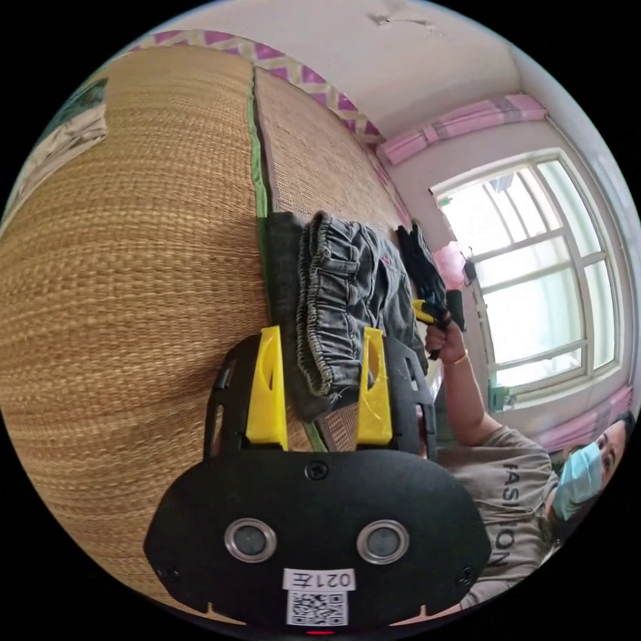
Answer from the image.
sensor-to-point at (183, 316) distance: 5.7 inches
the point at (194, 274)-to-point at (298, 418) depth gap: 2.3 inches
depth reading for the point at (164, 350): 4.9 inches
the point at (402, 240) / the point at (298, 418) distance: 35.9 inches
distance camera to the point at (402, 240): 32.4 inches
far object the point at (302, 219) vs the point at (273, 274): the point at (302, 219)
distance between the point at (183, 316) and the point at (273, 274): 4.7 inches
